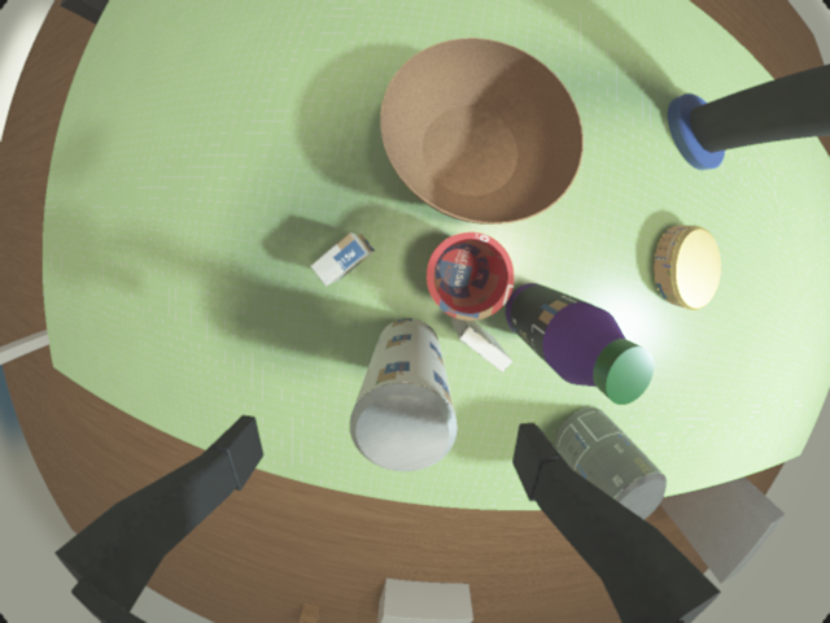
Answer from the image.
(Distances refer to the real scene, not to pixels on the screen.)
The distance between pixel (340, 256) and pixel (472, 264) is 0.109 metres.
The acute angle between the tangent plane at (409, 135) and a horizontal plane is 55°.
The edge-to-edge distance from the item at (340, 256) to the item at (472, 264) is 0.041 metres.
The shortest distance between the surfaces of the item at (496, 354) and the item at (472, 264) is 0.007 metres.
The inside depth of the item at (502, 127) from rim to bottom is 0.067 metres.
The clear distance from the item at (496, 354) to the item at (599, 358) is 0.016 metres.
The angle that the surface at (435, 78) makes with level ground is 68°.
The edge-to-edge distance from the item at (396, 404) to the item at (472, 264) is 0.025 metres.
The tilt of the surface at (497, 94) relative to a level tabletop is 56°.
